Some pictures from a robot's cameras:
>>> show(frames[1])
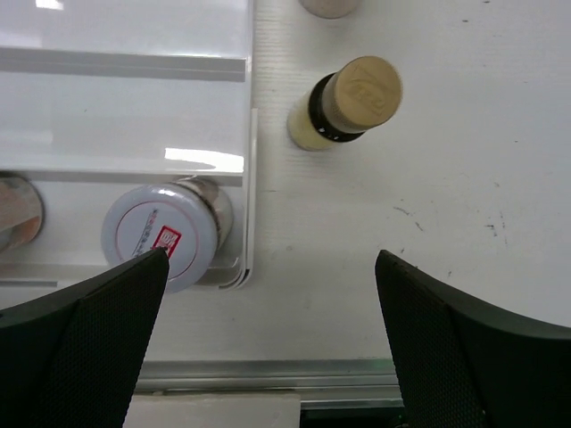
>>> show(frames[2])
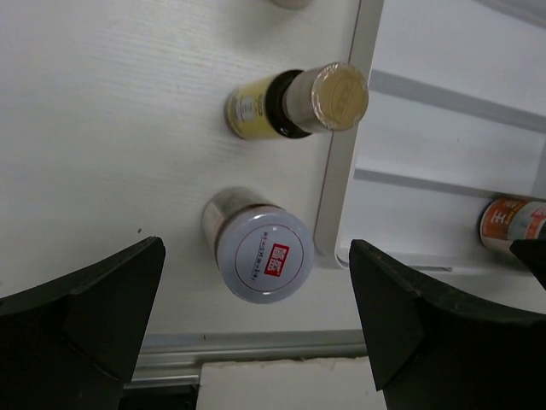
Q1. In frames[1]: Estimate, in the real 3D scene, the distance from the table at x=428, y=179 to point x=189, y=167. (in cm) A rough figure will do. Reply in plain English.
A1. Around 20 cm, point to point.

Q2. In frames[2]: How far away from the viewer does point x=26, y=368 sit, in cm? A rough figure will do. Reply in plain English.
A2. 7 cm or so.

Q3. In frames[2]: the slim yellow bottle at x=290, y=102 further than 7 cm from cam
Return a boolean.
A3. True

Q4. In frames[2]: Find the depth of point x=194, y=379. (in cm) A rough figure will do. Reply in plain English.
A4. Maybe 32 cm.

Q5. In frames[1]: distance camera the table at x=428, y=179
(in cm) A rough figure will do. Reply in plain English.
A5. 30 cm.

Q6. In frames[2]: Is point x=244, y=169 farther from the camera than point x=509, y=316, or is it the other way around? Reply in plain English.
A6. The more distant is point x=244, y=169.

